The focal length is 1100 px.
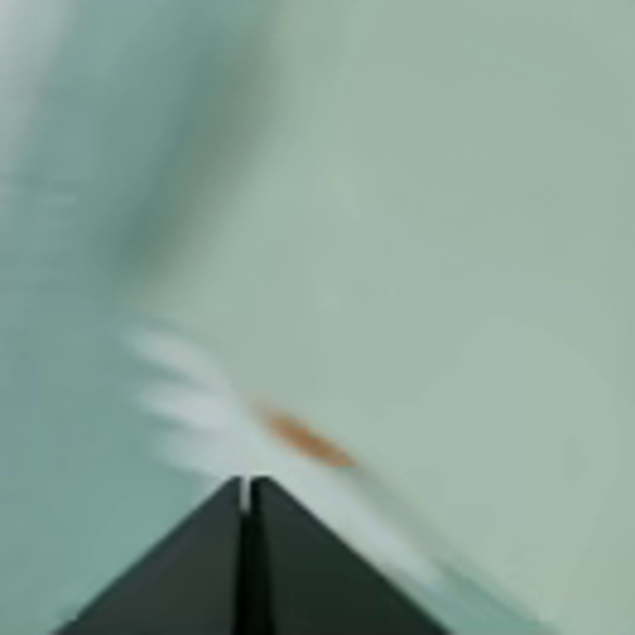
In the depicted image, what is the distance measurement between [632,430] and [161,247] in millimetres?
176

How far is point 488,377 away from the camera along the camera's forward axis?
377mm

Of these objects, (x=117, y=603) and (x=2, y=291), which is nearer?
(x=117, y=603)

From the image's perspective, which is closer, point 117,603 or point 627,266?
point 117,603

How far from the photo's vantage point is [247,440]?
0.41 m

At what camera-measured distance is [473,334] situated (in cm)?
37.5

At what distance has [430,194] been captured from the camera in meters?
0.37

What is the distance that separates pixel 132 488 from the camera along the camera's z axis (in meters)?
0.43

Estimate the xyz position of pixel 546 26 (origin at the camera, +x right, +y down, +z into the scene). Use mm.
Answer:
(71, -91, 349)

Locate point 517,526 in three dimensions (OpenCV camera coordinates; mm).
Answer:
(68, 71, 384)

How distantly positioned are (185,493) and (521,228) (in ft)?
0.54

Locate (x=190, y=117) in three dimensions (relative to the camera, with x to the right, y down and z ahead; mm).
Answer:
(-45, -71, 390)

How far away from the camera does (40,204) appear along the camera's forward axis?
41.6cm

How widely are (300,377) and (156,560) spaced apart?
246mm

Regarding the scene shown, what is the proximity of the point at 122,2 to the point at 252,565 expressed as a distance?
0.27m

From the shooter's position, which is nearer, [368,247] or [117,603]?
[117,603]

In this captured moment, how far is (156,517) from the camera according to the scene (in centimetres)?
43.2

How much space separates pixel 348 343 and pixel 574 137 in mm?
103

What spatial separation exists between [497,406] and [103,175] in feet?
0.54

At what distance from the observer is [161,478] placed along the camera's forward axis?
0.43m

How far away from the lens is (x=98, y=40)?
0.40 m
